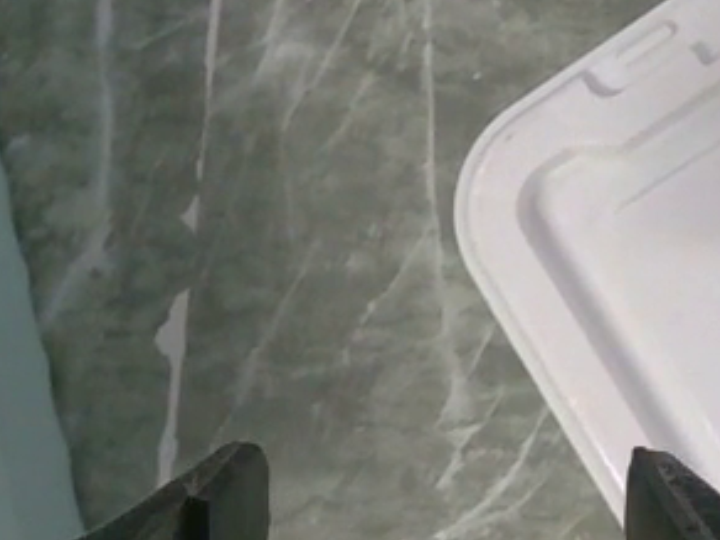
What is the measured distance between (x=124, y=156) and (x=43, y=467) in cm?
9.9

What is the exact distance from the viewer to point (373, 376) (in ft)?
1.034

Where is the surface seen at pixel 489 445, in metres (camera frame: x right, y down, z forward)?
(0.037, 0.050, 0.301)

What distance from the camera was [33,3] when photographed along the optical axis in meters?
0.366

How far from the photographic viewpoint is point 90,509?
1.148 feet

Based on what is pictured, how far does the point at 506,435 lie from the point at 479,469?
13mm

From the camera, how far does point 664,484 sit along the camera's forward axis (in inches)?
4.73

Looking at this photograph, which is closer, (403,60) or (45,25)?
(403,60)

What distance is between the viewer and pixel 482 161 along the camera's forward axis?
0.289 m

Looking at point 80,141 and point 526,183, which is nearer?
point 526,183

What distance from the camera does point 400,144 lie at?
315 mm

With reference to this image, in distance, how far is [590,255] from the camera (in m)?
0.279

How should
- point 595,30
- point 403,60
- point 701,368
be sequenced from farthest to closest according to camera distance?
point 403,60
point 595,30
point 701,368

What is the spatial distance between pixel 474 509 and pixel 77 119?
177mm

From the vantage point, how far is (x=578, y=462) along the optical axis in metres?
0.291

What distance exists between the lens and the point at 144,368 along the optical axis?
13.55 inches

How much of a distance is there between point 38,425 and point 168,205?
0.255 ft

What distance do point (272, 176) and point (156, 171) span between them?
0.130ft

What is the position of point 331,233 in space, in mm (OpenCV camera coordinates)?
(-7, -11, 322)

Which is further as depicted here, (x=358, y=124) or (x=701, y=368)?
(x=358, y=124)

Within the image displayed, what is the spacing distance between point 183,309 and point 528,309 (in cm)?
11.4

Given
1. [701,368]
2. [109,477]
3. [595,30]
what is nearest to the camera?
[701,368]

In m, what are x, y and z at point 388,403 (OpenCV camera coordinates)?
(0.009, 0.039, 0.313)
